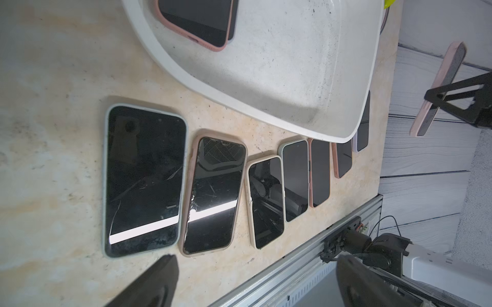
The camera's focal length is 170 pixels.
> Left or right: where is the storage box located at 279,79 relative to the jaws?
[A] right [B] left
A
> Left or right: where is the pink-cased phone located at 196,19 relative to the jaws?
[A] right [B] left
B
> What's the remaining forward stroke to the storage box located at 279,79?
[A] 444 millimetres [B] 237 millimetres [C] 67 millimetres [D] 126 millimetres
B
> How far ahead of the fingertips is the pink-cased phone located at 196,19, measured along the gripper's pointing direction?
[A] 163 millimetres [B] 319 millimetres [C] 622 millimetres [D] 84 millimetres
A
> What's the vertical misalignment between the gripper heading and the storage box located at 279,79, seen in the wrist cam?
[A] 73 millimetres up [B] 73 millimetres down
A
